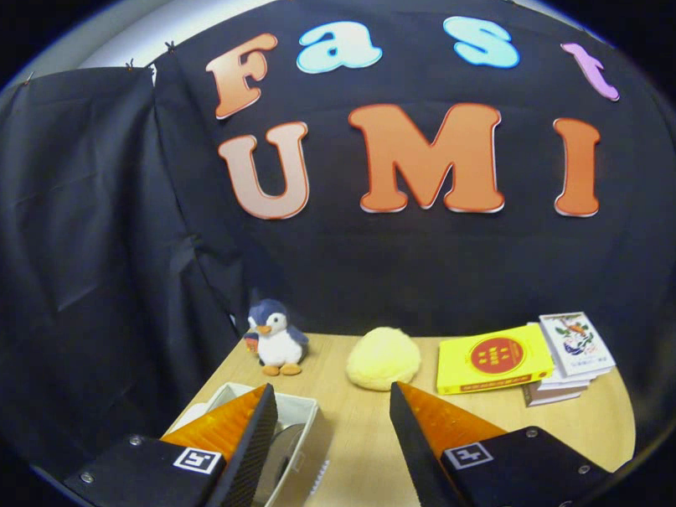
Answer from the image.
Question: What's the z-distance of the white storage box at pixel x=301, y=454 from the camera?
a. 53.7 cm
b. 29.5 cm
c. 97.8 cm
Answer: b. 29.5 cm

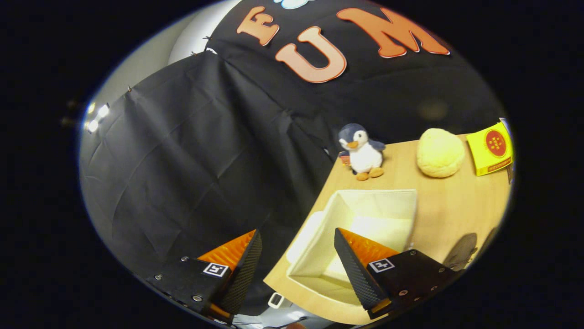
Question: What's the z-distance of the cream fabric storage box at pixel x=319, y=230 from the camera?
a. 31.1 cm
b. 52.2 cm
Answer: a. 31.1 cm

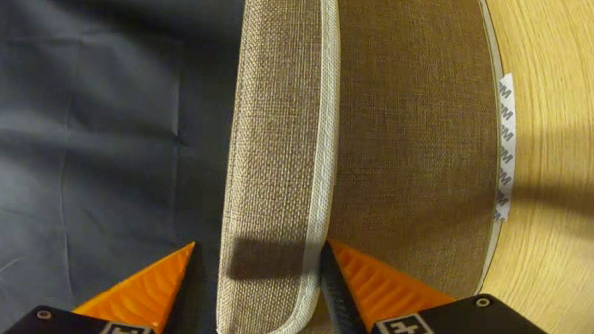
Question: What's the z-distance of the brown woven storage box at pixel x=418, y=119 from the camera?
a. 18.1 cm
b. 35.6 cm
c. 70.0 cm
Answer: a. 18.1 cm

